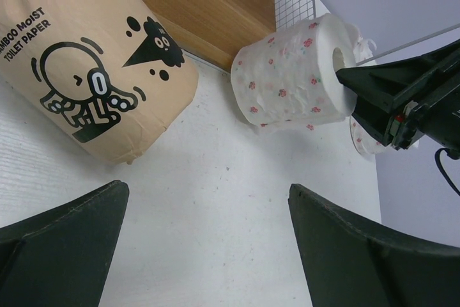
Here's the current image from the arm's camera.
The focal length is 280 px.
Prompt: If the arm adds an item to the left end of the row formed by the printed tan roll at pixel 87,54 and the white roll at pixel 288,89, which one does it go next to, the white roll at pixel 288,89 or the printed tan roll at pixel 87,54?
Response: the printed tan roll

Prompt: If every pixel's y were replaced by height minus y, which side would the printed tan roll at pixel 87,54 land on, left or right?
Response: left

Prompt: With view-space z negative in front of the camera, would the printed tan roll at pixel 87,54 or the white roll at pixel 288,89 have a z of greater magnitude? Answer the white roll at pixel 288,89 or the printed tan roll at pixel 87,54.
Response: the white roll

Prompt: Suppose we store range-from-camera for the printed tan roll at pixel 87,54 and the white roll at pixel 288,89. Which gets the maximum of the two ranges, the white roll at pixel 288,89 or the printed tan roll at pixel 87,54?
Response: the white roll

